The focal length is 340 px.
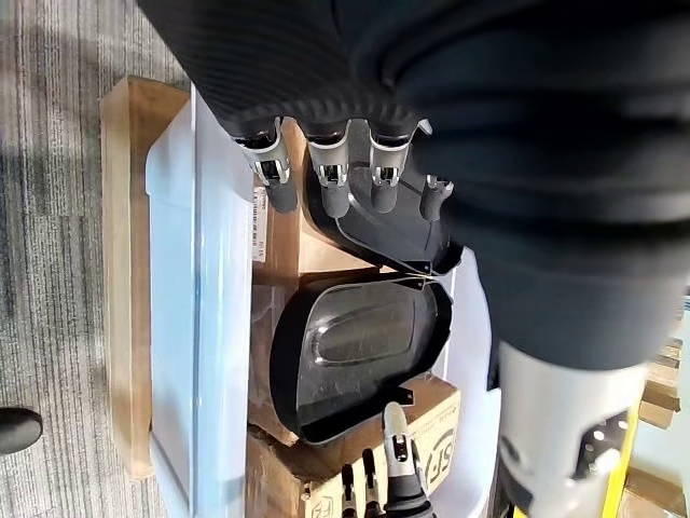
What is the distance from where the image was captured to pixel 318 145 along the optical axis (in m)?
0.136

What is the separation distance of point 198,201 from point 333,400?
245 mm

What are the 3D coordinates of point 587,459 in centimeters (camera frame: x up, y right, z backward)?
(-3.6, 4.7, -6.7)

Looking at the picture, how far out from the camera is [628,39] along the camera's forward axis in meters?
0.039

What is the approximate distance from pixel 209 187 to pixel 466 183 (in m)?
0.139

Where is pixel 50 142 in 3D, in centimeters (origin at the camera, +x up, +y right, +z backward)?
(20.3, -45.3, -50.3)

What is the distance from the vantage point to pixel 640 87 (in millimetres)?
41

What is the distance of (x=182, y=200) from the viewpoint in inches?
11.95

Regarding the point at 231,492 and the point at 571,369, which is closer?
the point at 571,369

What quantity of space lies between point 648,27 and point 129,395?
538 millimetres

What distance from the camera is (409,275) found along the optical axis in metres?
0.403

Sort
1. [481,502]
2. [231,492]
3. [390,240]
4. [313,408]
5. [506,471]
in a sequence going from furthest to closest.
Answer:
[481,502] → [390,240] → [313,408] → [231,492] → [506,471]

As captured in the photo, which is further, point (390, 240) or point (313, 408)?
point (390, 240)

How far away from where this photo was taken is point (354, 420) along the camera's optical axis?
0.341 meters

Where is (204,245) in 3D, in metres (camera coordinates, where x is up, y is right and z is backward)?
(0.016, -0.073, -0.167)

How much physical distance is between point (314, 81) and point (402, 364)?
39.6 cm

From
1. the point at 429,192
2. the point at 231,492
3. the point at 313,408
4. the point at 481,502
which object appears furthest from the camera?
the point at 481,502

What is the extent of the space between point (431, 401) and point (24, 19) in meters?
0.784

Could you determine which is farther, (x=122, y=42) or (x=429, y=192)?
(x=122, y=42)

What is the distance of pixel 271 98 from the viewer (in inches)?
3.18

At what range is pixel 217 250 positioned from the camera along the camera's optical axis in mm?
166

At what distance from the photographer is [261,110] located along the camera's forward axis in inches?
3.42

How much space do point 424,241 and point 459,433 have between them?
0.329m
